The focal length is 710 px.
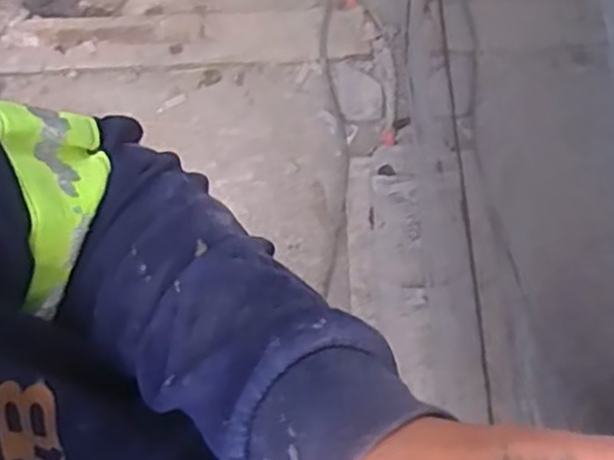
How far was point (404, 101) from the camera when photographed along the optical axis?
1.525 m

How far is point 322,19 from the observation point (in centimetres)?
160.1

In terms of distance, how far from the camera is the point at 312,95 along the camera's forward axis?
1.580m

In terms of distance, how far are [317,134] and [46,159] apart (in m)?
1.259

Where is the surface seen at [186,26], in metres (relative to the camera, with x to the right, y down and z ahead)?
(-0.268, -0.466, 1.663)

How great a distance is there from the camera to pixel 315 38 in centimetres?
159.6

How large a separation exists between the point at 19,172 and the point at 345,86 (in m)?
1.313

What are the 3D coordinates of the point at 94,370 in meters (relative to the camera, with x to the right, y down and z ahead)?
(-0.084, 0.056, 0.309)

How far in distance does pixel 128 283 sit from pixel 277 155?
4.211 ft

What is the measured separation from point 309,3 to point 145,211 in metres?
1.412

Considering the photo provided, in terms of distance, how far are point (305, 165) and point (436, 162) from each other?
0.305 metres

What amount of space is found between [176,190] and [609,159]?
1.262m

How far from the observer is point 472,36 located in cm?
153.5

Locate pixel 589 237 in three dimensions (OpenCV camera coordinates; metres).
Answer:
(0.572, 0.016, 1.386)

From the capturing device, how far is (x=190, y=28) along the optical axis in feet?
5.439

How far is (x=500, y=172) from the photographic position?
4.777 feet

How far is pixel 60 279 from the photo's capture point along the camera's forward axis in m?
0.316

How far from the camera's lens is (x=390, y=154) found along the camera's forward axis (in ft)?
4.780
